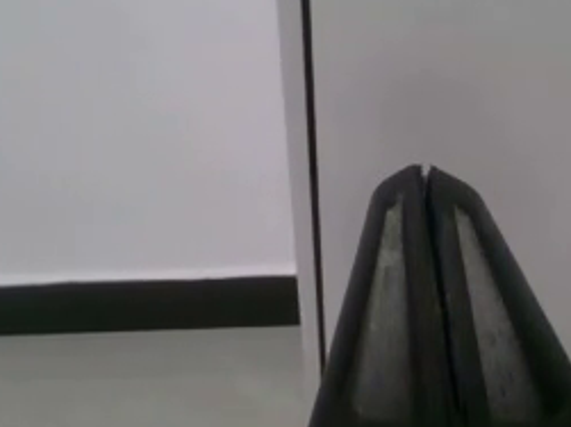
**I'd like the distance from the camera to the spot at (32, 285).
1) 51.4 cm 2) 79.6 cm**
2

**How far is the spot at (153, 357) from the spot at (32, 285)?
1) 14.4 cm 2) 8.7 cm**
1

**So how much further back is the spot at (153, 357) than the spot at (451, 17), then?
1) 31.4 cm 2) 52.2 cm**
2

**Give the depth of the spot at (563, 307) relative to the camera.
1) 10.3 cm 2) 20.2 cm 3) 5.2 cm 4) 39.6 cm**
4

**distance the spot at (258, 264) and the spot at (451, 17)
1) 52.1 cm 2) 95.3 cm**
1

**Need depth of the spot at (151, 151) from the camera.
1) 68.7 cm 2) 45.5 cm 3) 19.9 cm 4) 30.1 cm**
1

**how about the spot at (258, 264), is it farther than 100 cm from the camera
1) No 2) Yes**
1

